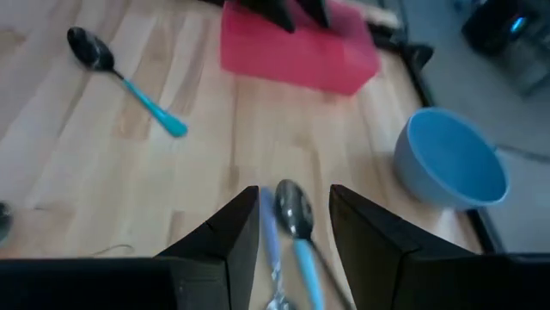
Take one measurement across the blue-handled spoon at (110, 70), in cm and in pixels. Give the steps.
True span: about 19.2 cm
Edge pixels: (69, 29), (176, 136)
Apparent span = sqrt((176 - 69)^2 + (136 - 29)^2) = 151 px
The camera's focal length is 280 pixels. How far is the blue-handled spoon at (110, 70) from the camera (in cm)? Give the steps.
Distance from the camera = focal length * true span / apparent span = 280 * 19.2 / 151 = 35.6 cm
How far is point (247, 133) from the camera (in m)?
0.374
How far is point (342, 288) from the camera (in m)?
0.295
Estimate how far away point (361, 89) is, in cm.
50.5
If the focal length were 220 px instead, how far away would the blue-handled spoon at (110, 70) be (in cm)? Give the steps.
Distance from the camera = focal length * true span / apparent span = 220 * 19.2 / 151 = 28.0 cm
